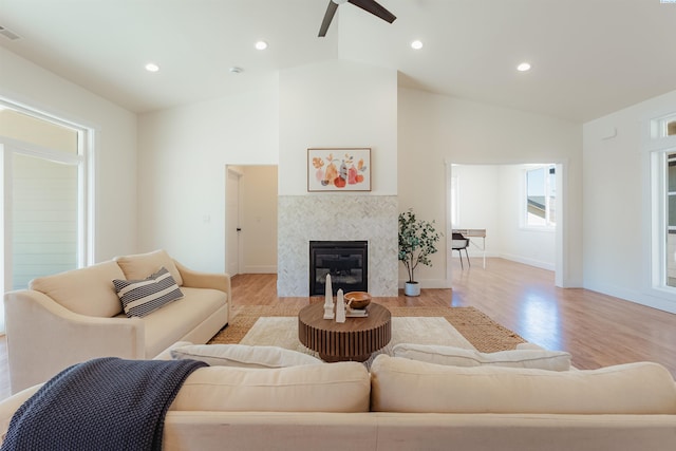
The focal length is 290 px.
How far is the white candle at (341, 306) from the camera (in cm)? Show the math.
Endpoints: (340, 289), (340, 323)
True size: about 26.2 cm
Size in pixels = 323 - 289 = 34 px
Depth = focal length * true size / size in pixels = 290 * 26.2 / 34 = 223.5 cm
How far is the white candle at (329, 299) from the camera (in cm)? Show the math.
Endpoints: (330, 274), (328, 319)
True size: about 37.0 cm
Size in pixels = sqrt((330 - 328)^2 + (319 - 274)^2) = 45 px
Depth = focal length * true size / size in pixels = 290 * 37.0 / 45 = 238.4 cm
